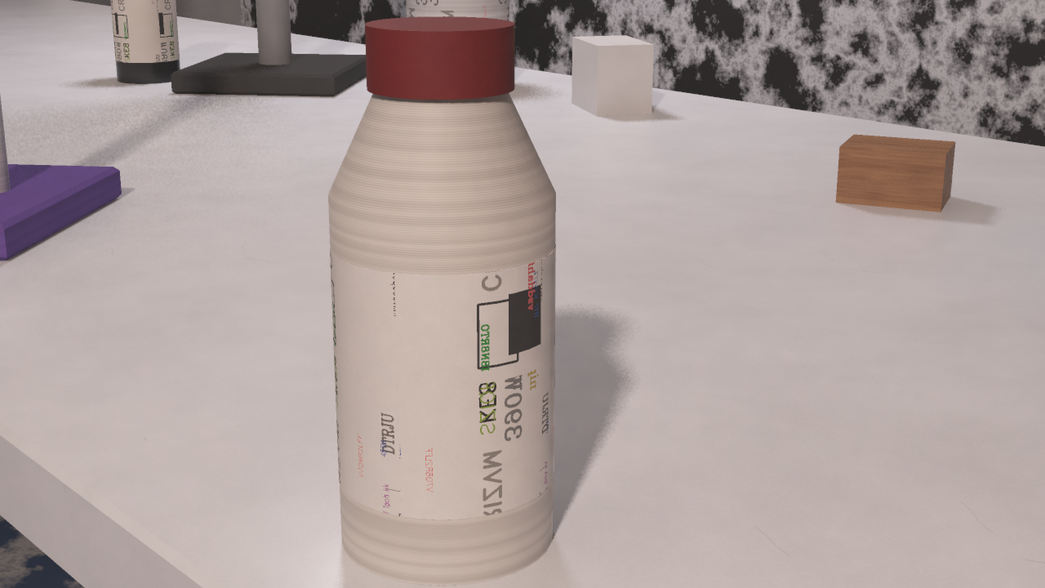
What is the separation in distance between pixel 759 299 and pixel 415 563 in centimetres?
22.9

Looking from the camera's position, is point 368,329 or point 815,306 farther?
point 815,306

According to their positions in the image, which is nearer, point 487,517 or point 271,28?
point 487,517

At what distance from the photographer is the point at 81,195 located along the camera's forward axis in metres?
0.587

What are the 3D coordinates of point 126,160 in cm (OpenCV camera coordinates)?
(-20.7, -7.0, 71.6)

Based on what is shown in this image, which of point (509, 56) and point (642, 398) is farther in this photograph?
point (642, 398)

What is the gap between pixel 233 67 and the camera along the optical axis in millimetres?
959

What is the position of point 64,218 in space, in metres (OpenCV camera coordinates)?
(-0.191, -0.032, 0.572)

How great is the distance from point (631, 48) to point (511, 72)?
589mm

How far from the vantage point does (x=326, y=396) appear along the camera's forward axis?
0.389m

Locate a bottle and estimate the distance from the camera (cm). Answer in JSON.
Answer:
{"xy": [443, 311], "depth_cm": 26.7}

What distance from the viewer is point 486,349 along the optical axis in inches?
10.70

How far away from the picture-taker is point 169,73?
0.992 meters

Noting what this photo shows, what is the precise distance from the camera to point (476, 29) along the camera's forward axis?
0.263 metres

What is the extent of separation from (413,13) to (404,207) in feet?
2.327

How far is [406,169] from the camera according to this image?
264 mm

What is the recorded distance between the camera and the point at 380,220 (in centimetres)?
26.5

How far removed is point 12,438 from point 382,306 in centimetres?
14.6
